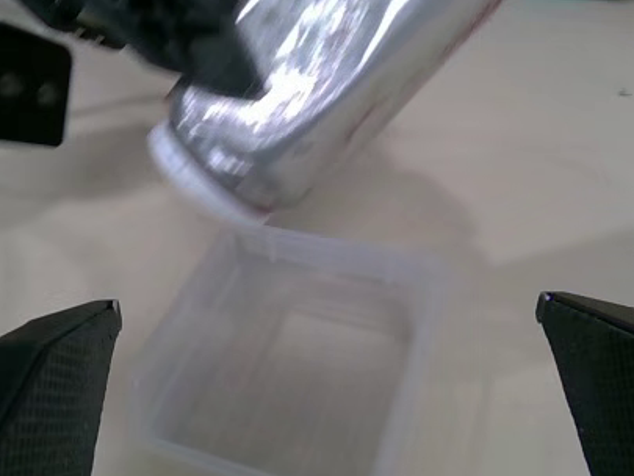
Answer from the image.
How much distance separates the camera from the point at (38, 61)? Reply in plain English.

It's about 0.219 m away.

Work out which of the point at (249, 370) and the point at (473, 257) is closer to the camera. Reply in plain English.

It looks like the point at (249, 370) is nearer.

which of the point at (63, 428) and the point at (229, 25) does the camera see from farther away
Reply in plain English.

I think the point at (229, 25).

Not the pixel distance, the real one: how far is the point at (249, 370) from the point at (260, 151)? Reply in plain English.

Straight line: 0.129 m.

